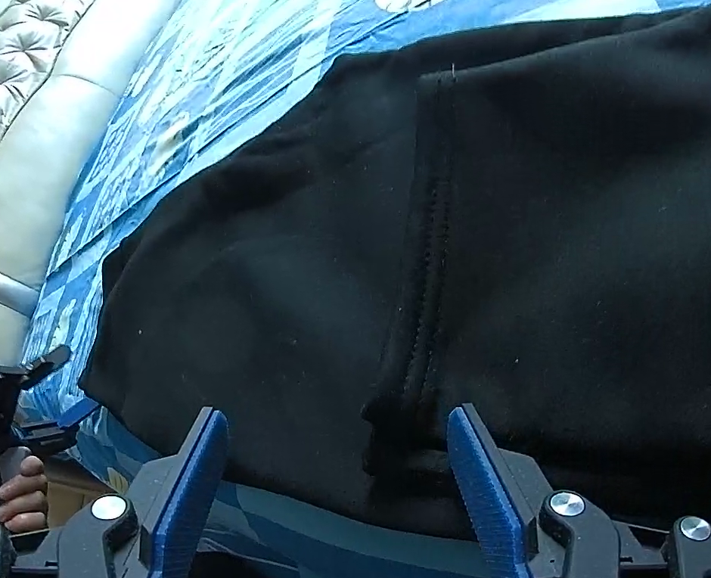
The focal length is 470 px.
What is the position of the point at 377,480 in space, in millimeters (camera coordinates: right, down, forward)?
(8, 63, 145)

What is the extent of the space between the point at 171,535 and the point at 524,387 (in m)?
0.097

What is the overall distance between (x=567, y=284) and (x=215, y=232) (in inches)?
8.34

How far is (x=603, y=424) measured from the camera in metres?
0.103

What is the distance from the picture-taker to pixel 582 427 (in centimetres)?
10.7

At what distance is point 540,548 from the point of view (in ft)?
0.218

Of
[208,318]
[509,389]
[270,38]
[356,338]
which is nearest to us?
[509,389]

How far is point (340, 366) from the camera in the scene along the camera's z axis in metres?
0.173

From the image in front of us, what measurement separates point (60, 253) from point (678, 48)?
1.103m

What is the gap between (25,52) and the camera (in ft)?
3.277

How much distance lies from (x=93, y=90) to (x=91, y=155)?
0.215 metres

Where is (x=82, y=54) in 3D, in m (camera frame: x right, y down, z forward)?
(-0.814, -0.718, 1.087)

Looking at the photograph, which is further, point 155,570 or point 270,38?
point 270,38

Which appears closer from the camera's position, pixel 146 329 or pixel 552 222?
pixel 552 222

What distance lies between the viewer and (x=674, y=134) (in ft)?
0.341

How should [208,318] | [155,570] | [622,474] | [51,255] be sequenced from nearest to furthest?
[155,570]
[622,474]
[208,318]
[51,255]

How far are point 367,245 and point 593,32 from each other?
0.412 feet

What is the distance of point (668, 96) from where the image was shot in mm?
104

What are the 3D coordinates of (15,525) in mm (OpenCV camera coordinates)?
(-297, 206, 284)

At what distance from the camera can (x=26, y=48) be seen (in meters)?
1.005

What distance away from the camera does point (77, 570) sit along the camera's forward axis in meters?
0.053

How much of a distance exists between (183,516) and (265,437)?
0.364 feet

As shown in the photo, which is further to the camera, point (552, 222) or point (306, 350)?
point (306, 350)
